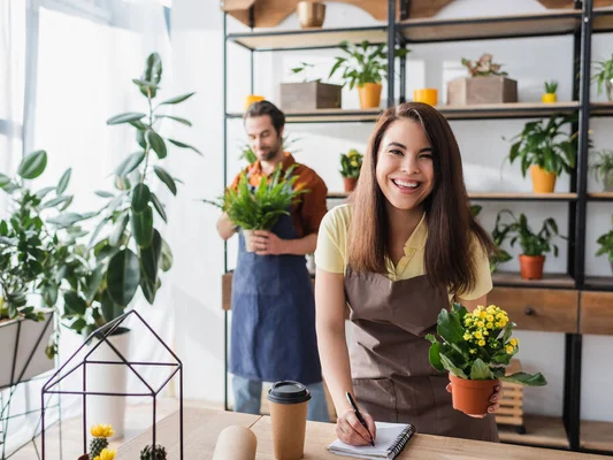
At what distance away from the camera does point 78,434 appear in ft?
10.9

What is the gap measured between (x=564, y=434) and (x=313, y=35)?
2.40m

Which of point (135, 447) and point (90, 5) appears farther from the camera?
point (90, 5)

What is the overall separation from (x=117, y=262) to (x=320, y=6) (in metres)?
1.68

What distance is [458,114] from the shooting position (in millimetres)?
3402

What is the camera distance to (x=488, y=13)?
3544 mm

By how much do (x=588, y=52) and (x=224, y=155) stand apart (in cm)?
186

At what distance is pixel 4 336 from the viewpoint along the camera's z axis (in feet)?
7.94

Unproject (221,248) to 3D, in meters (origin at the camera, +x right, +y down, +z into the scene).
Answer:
(-0.52, 0.12, 4.02)

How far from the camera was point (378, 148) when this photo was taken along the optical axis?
5.44 ft

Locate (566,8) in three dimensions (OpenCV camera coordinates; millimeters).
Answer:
(1347, -1148, 3445)

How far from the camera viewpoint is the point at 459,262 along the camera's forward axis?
1648 mm

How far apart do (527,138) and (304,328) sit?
151cm

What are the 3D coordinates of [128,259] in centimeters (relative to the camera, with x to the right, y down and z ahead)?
(-78, 13, 288)

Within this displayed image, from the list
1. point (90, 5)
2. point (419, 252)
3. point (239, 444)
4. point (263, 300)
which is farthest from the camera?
point (90, 5)

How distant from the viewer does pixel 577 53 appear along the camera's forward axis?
3432 millimetres

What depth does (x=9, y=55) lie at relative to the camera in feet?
9.14

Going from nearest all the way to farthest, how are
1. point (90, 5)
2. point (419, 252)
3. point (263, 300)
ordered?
1. point (419, 252)
2. point (263, 300)
3. point (90, 5)

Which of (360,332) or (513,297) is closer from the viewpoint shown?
(360,332)

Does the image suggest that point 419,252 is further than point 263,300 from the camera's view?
No

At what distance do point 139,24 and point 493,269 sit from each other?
2413 mm

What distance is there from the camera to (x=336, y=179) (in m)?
3.80

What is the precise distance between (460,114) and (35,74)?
210cm
